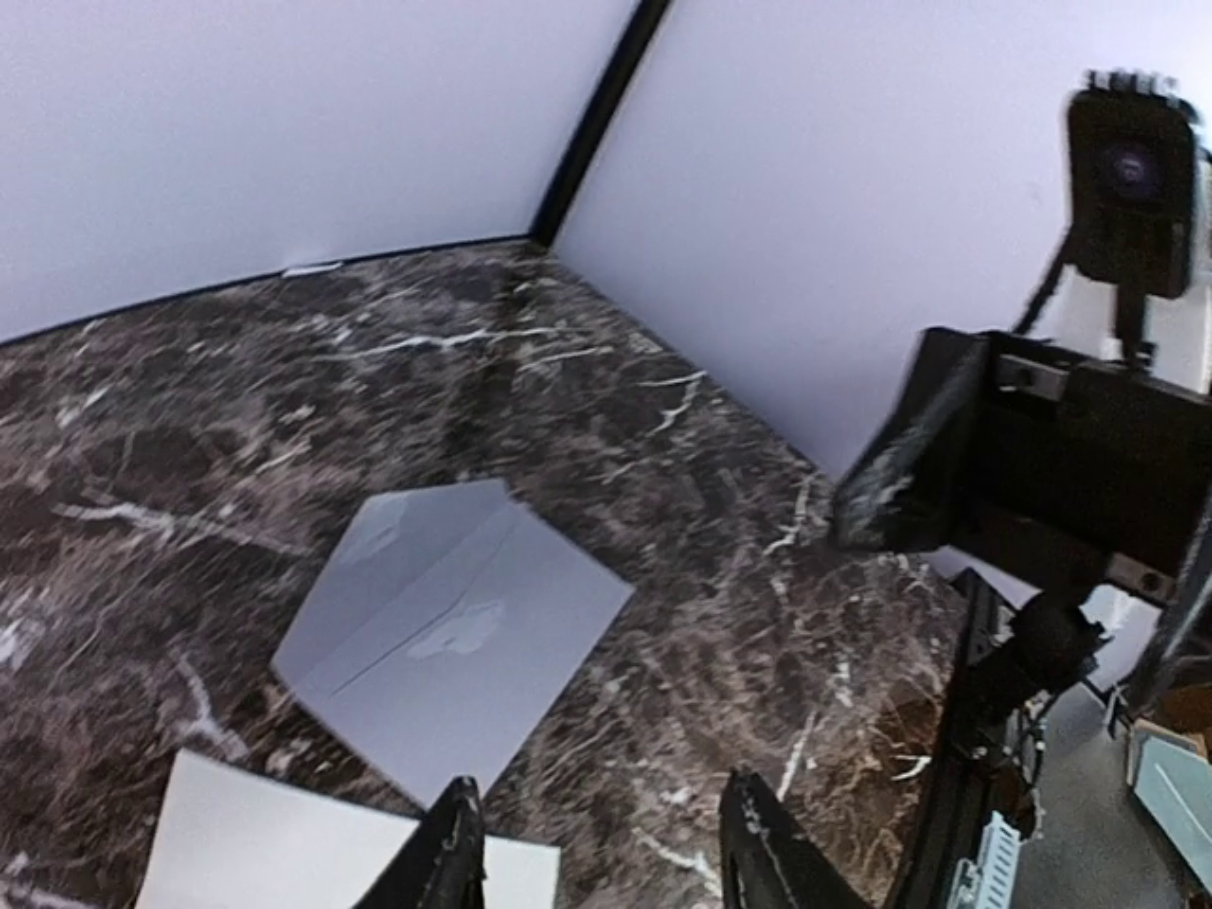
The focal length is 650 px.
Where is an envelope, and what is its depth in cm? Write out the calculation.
Location: (451, 616)
Edge pixels: (336, 549), (548, 708)
Apparent span = √((548 − 336)² + (708 − 549)²) = 265 px
Real span ≈ 15.2 cm
Distance = focal length × real span ÷ apparent span = 650 × 15.2 ÷ 265 = 37.3 cm
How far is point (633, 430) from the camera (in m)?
0.601
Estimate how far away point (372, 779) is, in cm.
28.4
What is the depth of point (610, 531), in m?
0.491
